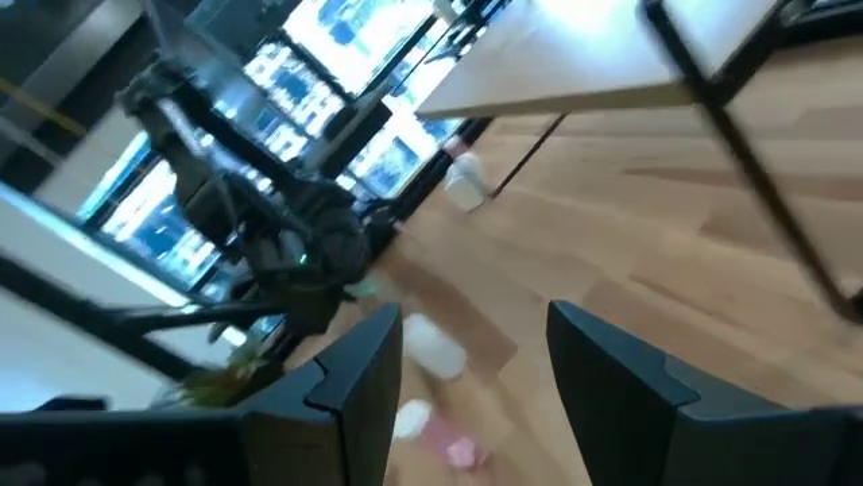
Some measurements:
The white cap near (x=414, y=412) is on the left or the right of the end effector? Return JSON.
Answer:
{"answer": "left"}
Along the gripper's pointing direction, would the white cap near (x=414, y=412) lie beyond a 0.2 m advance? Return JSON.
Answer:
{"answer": false}
